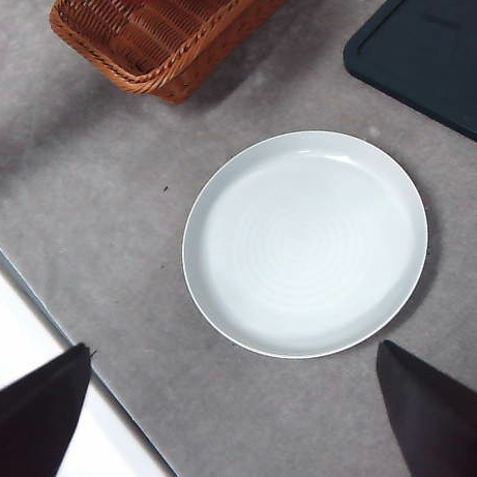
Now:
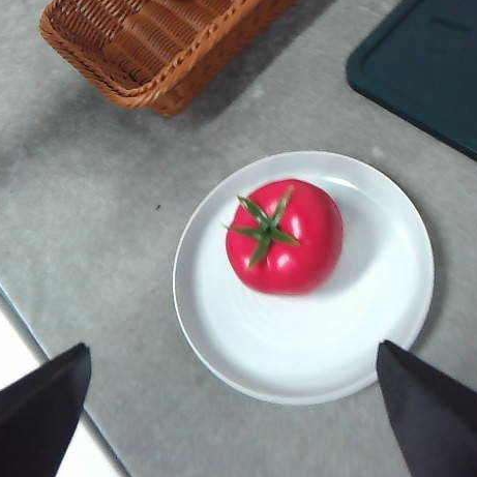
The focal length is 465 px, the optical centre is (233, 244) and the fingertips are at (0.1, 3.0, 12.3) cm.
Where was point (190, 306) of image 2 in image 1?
[199, 279]
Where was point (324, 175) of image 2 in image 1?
[324, 153]
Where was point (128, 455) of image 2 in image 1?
[143, 417]
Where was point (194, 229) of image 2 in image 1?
[200, 207]
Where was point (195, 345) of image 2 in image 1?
[204, 312]
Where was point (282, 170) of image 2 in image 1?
[284, 149]
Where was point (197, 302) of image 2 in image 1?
[205, 275]
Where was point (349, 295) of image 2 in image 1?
[348, 263]
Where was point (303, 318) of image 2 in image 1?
[305, 286]
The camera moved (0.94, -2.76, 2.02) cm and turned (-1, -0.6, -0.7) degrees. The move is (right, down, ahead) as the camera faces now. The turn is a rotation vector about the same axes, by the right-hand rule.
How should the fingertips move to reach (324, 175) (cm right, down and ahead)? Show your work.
Match in image 1: (324, 153)
Lens distortion: small
Corrected for the turn = (324, 153) rotated by (1, 0.6, 0.7) degrees = (331, 145)
Parallax in y = 145 - 175 = -30 px
Pixels from centre = 145 - 244 = -99 px
Depth = (focal length * move down - pixels from centre * move ahead) / parallax = (465 * (-2.76) - (-99) * 2.02) / (-30) = (-1283.4 - (-199.98)) / (-30) = -1083.42 / (-30) = 36.1 cm
Right of the camera = (x - centre x) * depth / focal length = (324 - 233) * 36.1 / 465 = 7.1 cm
Down from the camera = (y - centre y) * depth / focal length = (175 - 244) * 36.1 / 465 = -5.4 cm
Offset = (right, down, depth) - fingertips = (7.1, -5.4, 36.1) - (0.1, 3.0, 12.3) = (7.0, -8.4, 23.8) cm
Between the fingers? no
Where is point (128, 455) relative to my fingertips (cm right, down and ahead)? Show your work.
Match in image 1: (143, 417)
Lens distortion: small
Corrected for the turn = (143, 417) rotated by (1, 0.6, 0.7) degrees = (147, 406)
Parallax in y = 406 - 455 = -49 px
Pixels from centre = 406 - 244 = 162 px
Depth = (focal length * move down - pixels from centre * move ahead) / parallax = (465 * (-2.76) - 162 * 2.02) / (-49) = (-1283.4 - 327.24) / (-49) = -1610.64 / (-49) = 32.9 cm
Right of the camera = (x - centre x) * depth / focal length = (128 - 233) * 32.9 / 465 = -7.4 cm
Down from the camera = (y - centre y) * depth / focal length = (455 - 244) * 32.9 / 465 = 14.9 cm
Offset = (right, down, depth) - fingertips = (-7.4, 14.9, 32.9) - (0.1, 3.0, 12.3) = (-7.5, 11.9, 20.6) cm
Between the fingers? no
